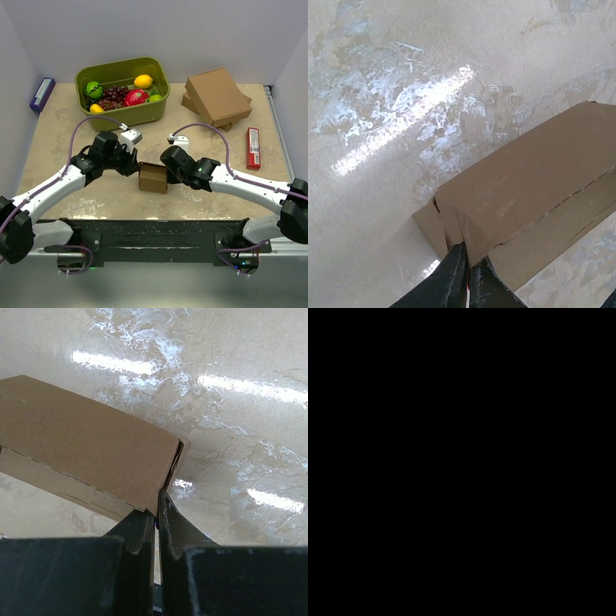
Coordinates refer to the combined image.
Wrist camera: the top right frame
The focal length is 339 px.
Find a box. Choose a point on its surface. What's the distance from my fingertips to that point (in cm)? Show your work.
Where the fingertips would meet: pixel (469, 252), depth ~ 14.8 cm
Box: pixel (542, 180), depth ~ 13.7 cm
Ahead = object depth - fingertip depth = 13.7 - 14.8 = -1.1 cm
Right of the fingertips ~ 3.0 cm
Down from the fingertips ~ -3.1 cm
Distance = sqrt(ahead**2 + right**2 + down**2) = sqrt((-1.1)**2 + 3.0**2 + (-3.1)**2) = 4.5 cm
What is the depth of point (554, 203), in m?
0.122
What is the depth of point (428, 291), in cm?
9.2
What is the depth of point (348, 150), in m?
0.240
